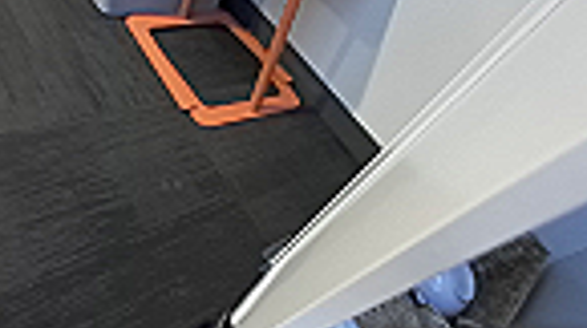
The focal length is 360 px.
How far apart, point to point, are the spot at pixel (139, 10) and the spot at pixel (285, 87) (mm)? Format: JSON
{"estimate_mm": 526}
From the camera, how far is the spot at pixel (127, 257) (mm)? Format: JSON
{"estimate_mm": 726}
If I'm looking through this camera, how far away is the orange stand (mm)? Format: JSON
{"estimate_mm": 1167}
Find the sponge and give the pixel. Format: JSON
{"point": null}
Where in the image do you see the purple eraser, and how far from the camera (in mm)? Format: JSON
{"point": null, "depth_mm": null}
